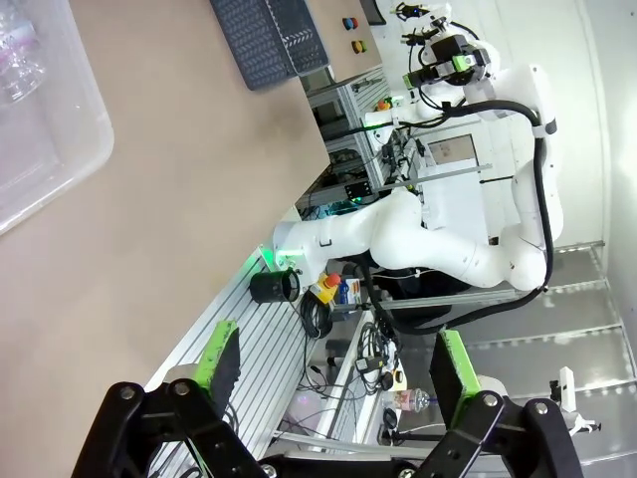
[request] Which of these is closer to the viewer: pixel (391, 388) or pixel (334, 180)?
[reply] pixel (391, 388)
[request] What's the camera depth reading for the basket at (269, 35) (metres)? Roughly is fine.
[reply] 0.6
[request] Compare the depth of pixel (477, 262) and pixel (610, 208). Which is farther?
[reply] pixel (610, 208)
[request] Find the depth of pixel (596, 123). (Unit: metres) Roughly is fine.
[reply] 2.5
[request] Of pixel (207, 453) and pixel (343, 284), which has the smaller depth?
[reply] pixel (207, 453)
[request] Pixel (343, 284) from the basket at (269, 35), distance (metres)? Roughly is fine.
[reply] 0.8
